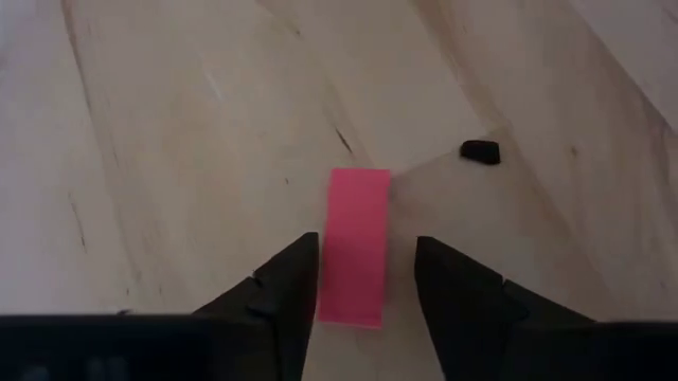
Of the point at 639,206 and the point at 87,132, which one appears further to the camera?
the point at 87,132

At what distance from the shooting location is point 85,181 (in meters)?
0.128

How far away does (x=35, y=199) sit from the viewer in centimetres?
12.9

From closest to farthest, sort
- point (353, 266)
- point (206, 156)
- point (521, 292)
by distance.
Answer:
point (521, 292) → point (353, 266) → point (206, 156)

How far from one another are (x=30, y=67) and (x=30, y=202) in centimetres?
6.0

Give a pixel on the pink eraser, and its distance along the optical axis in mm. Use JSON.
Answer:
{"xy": [355, 246], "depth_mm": 107}

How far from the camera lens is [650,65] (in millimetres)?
115

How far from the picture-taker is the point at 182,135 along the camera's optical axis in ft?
0.422

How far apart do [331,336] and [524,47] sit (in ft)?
0.394

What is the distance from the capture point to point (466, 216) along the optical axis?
11.1cm

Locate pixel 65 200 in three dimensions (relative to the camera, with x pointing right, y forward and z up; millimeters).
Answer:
(-104, 128, -3)

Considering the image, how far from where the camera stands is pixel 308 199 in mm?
118

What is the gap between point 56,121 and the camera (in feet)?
0.446

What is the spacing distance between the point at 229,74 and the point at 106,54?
5.6cm

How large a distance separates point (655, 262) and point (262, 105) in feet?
0.452

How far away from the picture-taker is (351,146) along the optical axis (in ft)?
0.396

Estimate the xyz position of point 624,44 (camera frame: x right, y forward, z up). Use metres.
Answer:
(0.099, 0.118, 0.052)
